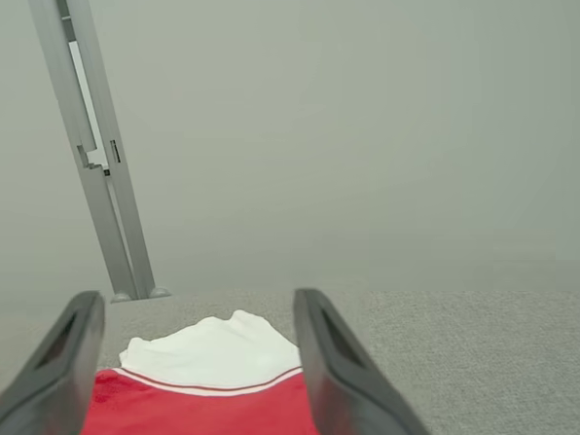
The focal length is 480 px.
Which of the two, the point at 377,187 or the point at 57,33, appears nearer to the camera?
the point at 57,33

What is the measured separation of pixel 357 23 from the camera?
70.7 cm

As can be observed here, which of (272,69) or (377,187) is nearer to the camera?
(272,69)

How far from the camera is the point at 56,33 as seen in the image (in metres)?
0.655

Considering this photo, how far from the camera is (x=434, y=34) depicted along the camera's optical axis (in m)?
0.726

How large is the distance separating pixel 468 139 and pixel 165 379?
606 mm

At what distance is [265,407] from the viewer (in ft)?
0.975

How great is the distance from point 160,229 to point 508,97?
539 millimetres

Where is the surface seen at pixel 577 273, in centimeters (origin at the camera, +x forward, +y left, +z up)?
(49.4, -25.7, -5.3)

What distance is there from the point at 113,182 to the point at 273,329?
17.43 inches

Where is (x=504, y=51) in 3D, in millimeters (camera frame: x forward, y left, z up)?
(746, -283, 223)

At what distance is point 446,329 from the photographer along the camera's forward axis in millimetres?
398

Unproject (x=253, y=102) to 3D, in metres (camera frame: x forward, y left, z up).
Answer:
(0.720, 0.054, 0.165)

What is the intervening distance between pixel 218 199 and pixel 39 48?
0.345 meters

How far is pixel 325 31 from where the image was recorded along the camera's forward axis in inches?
27.72

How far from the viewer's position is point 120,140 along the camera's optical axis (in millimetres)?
713

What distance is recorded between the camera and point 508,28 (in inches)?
29.02

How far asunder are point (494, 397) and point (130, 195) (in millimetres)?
585

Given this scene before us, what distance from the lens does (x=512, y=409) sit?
31.3 centimetres

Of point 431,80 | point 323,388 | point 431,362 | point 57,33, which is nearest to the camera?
point 323,388

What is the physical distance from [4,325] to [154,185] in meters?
0.345

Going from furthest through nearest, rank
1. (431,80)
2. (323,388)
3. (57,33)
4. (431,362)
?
1. (431,80)
2. (57,33)
3. (431,362)
4. (323,388)
